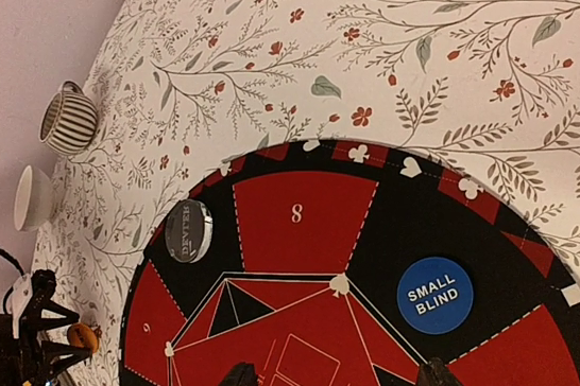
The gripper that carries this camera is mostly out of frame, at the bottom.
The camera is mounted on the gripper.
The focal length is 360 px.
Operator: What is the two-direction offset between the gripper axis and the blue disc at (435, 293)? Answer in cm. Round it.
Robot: right 6, down 6
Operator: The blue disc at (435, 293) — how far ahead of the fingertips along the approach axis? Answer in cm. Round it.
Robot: 10
